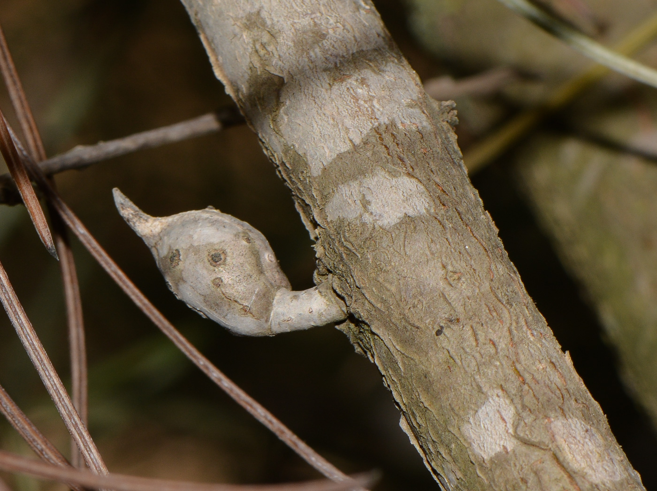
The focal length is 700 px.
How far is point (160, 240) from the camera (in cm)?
5.8
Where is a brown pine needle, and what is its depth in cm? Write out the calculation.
Position in the image: (176, 335)
Edges: (18, 143), (333, 479)
Apparent size = √((333 − 18)² + (479 − 143)²) = 461 px
Physical size ≈ 4.3 cm
Depth = focal length × physical size / apparent size = 700 × 4.3 / 461 = 6.5 cm
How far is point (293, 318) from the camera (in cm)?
5.7
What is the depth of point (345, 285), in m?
0.055
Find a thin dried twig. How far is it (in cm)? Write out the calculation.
Position in the image: (142, 141)
Edges: (42, 168), (241, 115)
Apparent size = √((241 − 42)² + (168 − 115)²) = 206 px
Physical size ≈ 2.2 cm
Depth = focal length × physical size / apparent size = 700 × 2.2 / 206 = 7.5 cm
